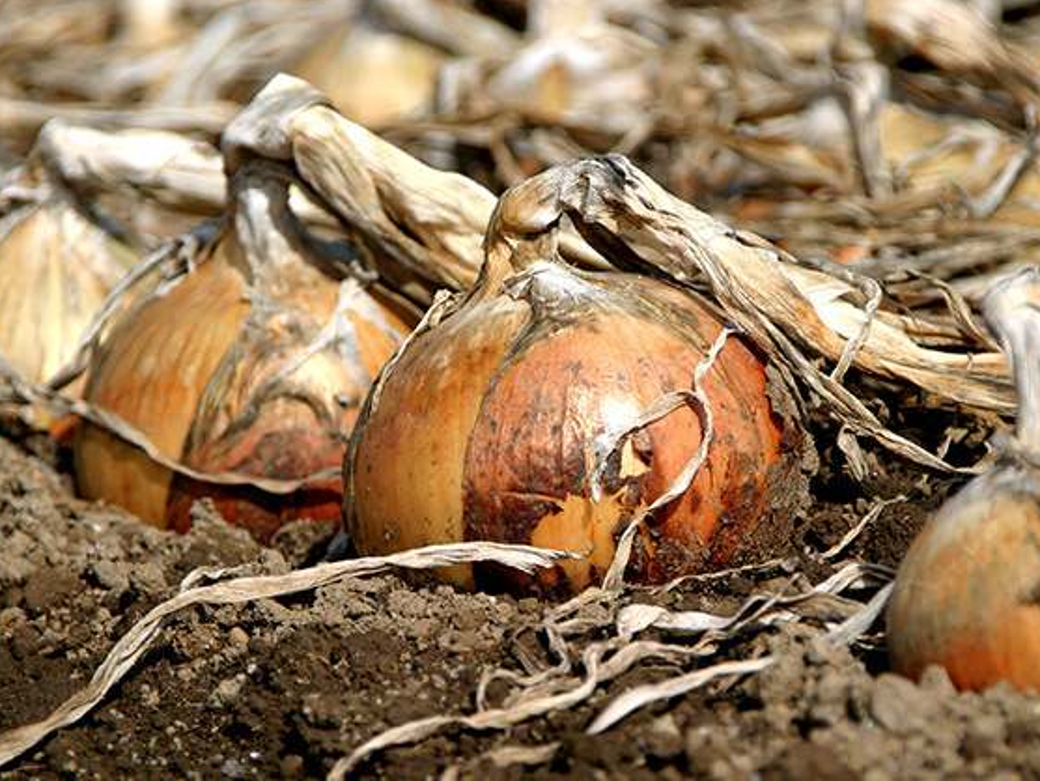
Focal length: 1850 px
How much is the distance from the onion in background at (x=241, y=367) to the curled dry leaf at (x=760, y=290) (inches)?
4.9 in
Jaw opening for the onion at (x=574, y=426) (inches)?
3.4 in
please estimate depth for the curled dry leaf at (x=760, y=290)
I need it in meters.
0.393 m
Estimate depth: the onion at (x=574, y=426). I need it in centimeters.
35.8 cm
